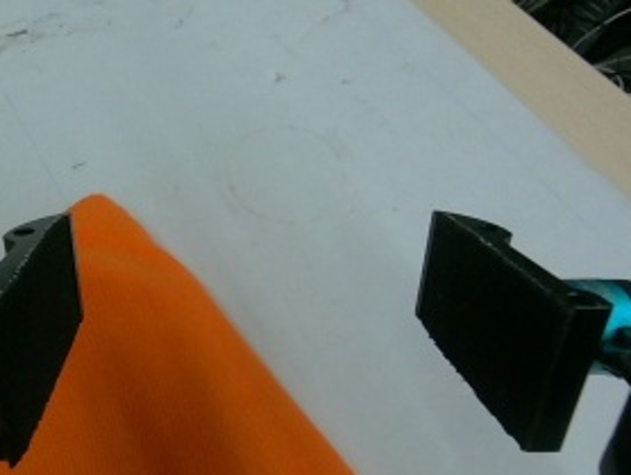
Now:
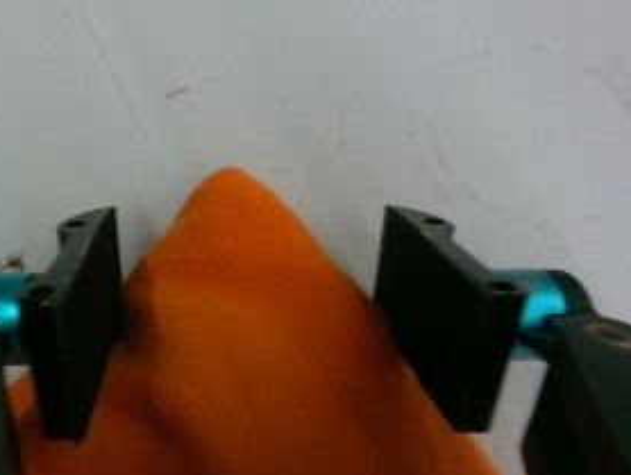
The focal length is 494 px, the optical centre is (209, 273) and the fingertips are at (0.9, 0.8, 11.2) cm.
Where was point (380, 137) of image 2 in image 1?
[198, 182]
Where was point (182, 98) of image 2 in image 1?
[82, 169]
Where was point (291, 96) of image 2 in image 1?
[146, 162]
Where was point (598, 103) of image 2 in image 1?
[323, 155]
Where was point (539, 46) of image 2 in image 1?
[290, 125]
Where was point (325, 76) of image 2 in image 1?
[166, 149]
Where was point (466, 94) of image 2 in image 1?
[249, 154]
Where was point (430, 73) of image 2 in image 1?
[228, 144]
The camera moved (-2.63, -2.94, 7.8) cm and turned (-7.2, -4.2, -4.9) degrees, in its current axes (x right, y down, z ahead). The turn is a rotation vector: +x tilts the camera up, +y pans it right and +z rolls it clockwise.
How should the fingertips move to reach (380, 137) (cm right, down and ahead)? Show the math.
In image 1: (198, 182)
Lens distortion: small
With the camera's turn undone = (198, 182) rotated by (7.2, 4.2, 4.9) degrees = (245, 117)
Disparity in x = 245 - 380 = -135 px
Pixels from centre = 245 - 209 = 36 px
Depth = (focal length × move right - pixels from centre × move ahead) / disparity = (494 × (-2.63) - 36 × 7.8) / (-135) = (-1299.22 - 280.8) / (-135) = -1580.02 / (-135) = 11.7 cm
Right of the camera = (x - centre x) × depth / focal length = (380 - 209) × 11.7 / 494 = 4.0 cm
Down from the camera = (y - centre y) × depth / focal length = (137 - 273) × 11.7 / 494 = -3.2 cm
From the fingertips = (right, down, depth) - fingertips = (4.0, -3.2, 11.7) - (0.9, 0.8, 11.2) = (3.1, -4.0, 0.5) cm
Would the fingertips close on that exact spot? no
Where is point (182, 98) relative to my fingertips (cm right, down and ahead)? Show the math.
In image 1: (82, 169)
Lens distortion: small
With the camera's turn undone = (82, 169) rotated by (7.2, 4.2, 4.9) degrees = (128, 95)
Disparity in x = 128 - 182 = -54 px
Pixels from centre = 128 - 209 = -81 px
Depth = (focal length × move right - pixels from centre × move ahead) / disparity = (494 × (-2.63) - (-81) × 7.8) / (-54) = (-1299.22 - (-631.8)) / (-54) = -667.42 / (-54) = 12.4 cm
Right of the camera = (x - centre x) × depth / focal length = (182 - 209) × 12.4 / 494 = -0.7 cm
Down from the camera = (y - centre y) × depth / focal length = (98 - 273) × 12.4 / 494 = -4.4 cm
From the fingertips = (right, down, depth) - fingertips = (-0.7, -4.4, 12.4) - (0.9, 0.8, 11.2) = (-1.6, -5.2, 1.2) cm
Would the fingertips close on that exact spot? no
